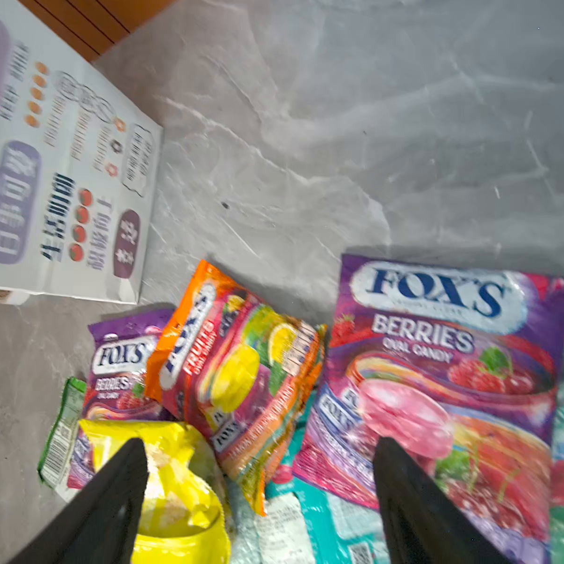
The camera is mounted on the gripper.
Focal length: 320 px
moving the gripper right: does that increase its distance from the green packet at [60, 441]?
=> Yes
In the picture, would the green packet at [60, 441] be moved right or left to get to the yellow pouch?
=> right
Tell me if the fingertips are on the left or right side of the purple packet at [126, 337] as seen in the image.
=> right
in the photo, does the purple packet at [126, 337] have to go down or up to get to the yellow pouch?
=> down
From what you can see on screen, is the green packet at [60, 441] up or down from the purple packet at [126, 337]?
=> down
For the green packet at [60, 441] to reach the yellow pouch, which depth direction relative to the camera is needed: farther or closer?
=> closer
